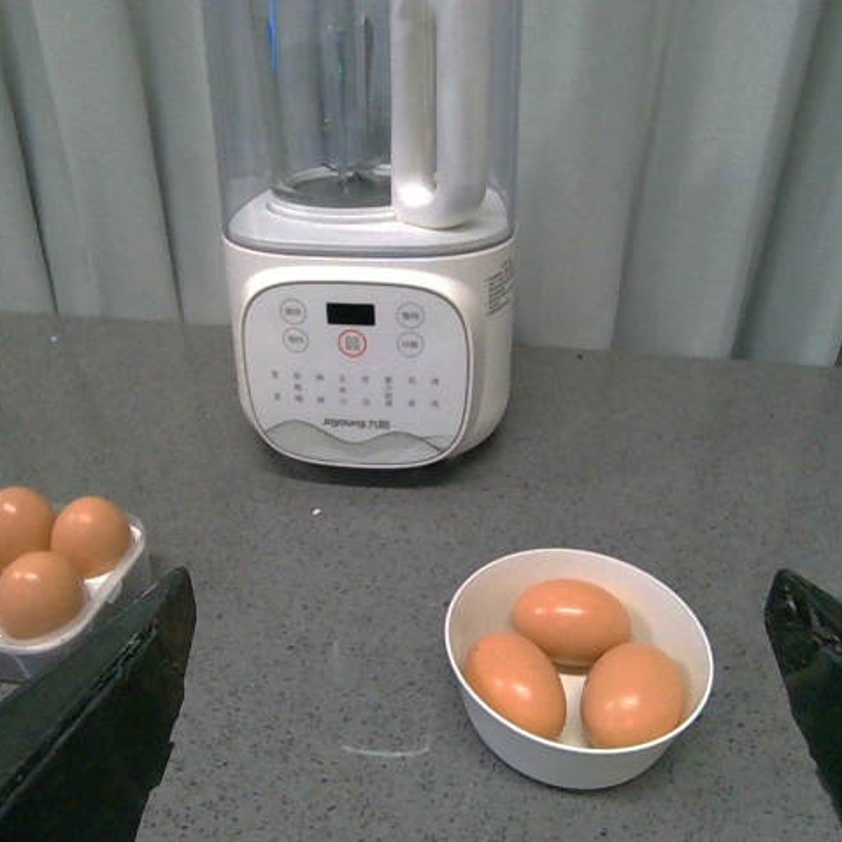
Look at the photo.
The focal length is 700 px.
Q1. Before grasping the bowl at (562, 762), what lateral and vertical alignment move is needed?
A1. Right: 5.5 cm and down: 19.3 cm

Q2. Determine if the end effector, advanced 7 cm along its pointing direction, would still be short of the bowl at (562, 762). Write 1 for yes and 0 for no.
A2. 1

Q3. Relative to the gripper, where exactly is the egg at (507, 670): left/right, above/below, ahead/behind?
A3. Right: 3.6 cm, down: 18.1 cm and forward: 14.2 cm

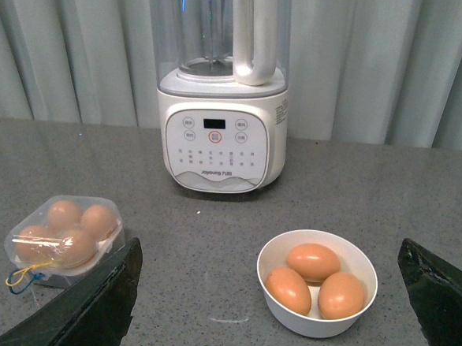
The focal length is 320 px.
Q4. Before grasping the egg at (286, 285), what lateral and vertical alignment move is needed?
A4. Right: 3.9 cm and down: 18.2 cm

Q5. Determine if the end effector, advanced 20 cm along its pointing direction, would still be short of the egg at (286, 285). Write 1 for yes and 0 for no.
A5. 0

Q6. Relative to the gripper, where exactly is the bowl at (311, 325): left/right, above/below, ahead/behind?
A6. Right: 5.8 cm, down: 19.4 cm and forward: 10.4 cm

